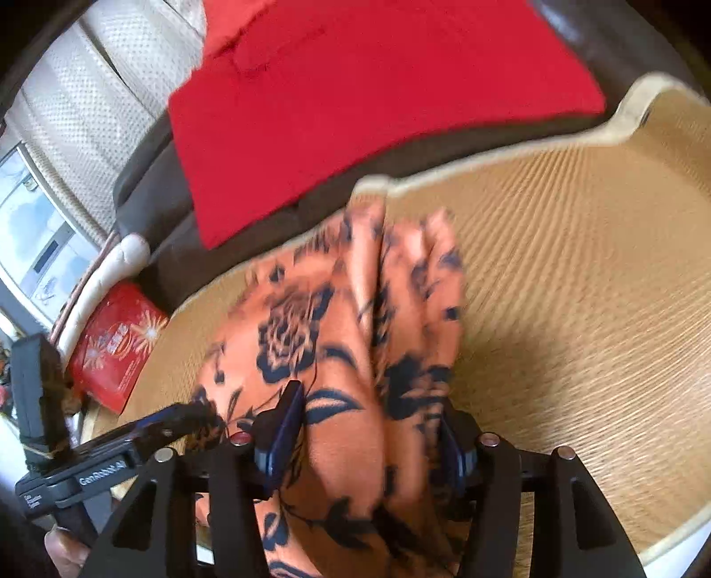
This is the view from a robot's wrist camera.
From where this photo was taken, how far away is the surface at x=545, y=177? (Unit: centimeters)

About 24.8 centimeters.

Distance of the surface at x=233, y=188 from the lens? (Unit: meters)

0.478 meters, roughly.

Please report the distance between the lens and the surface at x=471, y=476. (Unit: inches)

Estimated at 2.6 inches.

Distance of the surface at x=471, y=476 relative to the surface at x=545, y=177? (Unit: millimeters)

Close to 341 millimeters.

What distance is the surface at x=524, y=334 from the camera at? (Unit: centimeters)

The surface at x=524, y=334 sits about 15.6 centimeters away.

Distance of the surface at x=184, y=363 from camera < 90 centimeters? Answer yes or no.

yes

